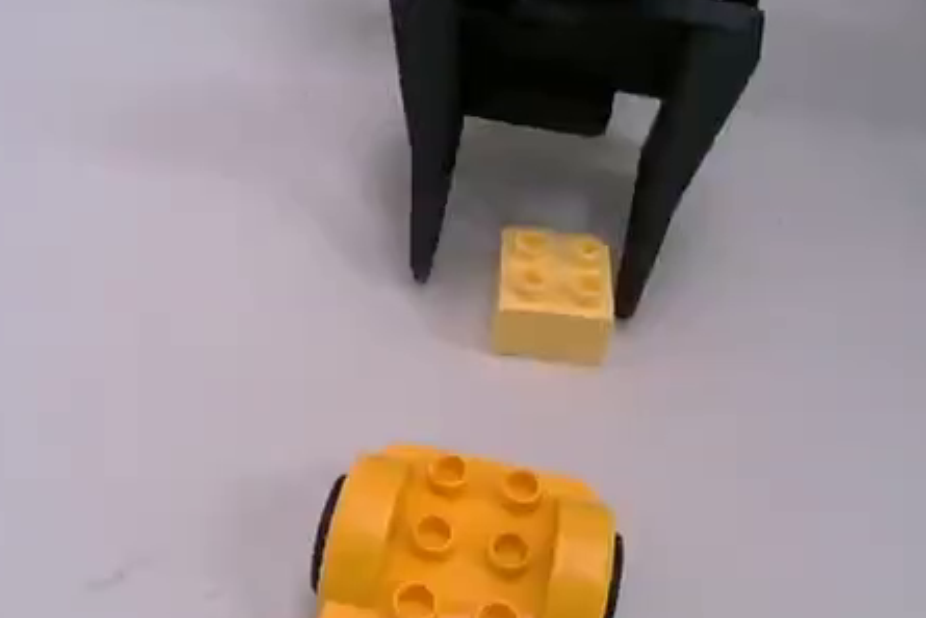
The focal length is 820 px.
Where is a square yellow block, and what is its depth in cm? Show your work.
Pixel: (554, 279)
Opposite edges: (501, 290), (613, 301)
Span in pixels = sqrt((613 - 501)**2 + (301 - 290)**2) = 113 px
Physical span ~ 3.1 cm
Distance from the camera = focal length * physical span / span in pixels = 820 * 3.1 / 113 = 22.5 cm
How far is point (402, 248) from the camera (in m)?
0.262
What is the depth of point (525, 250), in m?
0.234
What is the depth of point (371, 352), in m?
0.231
